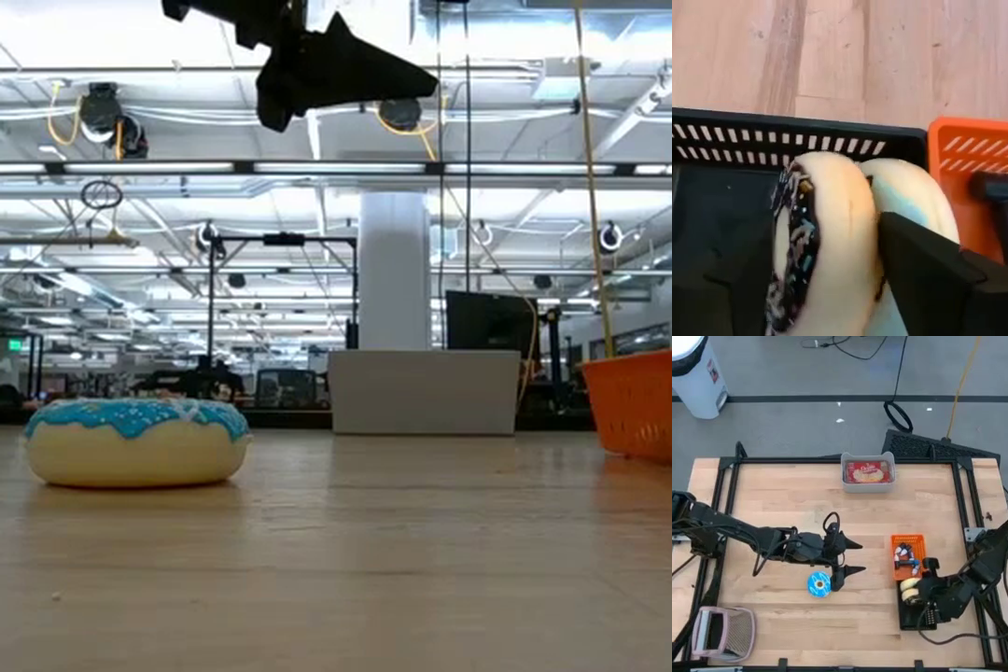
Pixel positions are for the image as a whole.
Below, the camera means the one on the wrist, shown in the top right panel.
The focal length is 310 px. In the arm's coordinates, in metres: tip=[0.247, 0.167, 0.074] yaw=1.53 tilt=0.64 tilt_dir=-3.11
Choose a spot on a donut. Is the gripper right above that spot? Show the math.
Donut: pixel (824, 232)
Spot straight below the gripper: (825, 222)
Gap right in the image ≈ -0.002 m
Gap up in the image ≈ -0.005 m
Image right, in the arm's axes = (cos(yaw), sin(yaw)) = (cos(1.53), sin(1.53)) = (0.041, 0.999)
Image up, in the arm's axes = (-sin(yaw), cos(yaw)) = (-0.999, 0.041)
Move = gap right · image right + gap up · image up = -0.002 · (0.041, 0.999) + (-0.005) · (-0.999, 0.041) = (0.005, -0.002) m
Target = tip + move = (0.247, 0.167) + (0.005, -0.002) = (0.252, 0.165) m
Distance to move = √(0.005² + (-0.002)²) = 0.005 m
Lined up (within 0.02 m)? 0.005 < 0.02, so yes
